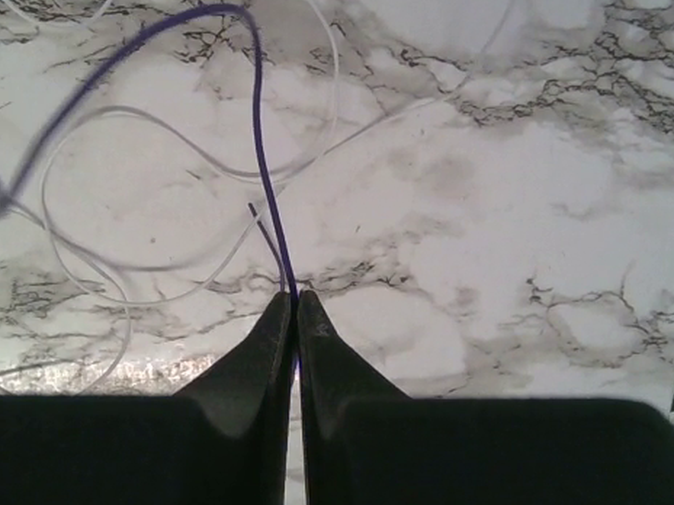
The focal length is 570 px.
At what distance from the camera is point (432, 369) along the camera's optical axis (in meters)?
0.295

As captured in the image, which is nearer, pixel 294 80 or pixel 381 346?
pixel 294 80

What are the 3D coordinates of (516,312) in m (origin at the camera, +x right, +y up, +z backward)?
(0.090, -0.030, -0.295)

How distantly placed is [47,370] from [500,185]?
0.228m

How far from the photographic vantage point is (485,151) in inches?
10.53

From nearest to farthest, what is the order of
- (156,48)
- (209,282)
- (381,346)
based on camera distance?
(156,48) < (209,282) < (381,346)

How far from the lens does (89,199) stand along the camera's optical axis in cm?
23.8

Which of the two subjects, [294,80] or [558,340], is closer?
[294,80]

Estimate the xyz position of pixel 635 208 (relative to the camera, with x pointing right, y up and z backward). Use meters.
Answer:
(0.149, 0.022, -0.291)

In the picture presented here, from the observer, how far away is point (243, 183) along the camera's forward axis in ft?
0.818

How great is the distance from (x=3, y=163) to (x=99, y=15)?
0.240ft

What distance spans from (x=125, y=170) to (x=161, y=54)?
0.167ft

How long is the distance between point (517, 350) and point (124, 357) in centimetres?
19.6

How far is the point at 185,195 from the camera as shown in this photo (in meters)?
0.246

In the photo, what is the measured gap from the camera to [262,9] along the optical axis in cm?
23.1

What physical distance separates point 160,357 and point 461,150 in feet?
0.558

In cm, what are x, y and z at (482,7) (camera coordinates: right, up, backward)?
(6.4, 10.7, -24.8)

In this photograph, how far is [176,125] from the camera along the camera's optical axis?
23.7 cm

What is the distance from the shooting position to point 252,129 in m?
0.244

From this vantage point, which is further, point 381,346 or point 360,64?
point 381,346

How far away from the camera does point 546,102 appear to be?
0.874 ft

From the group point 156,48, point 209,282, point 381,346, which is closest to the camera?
point 156,48

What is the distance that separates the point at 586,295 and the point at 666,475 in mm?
290
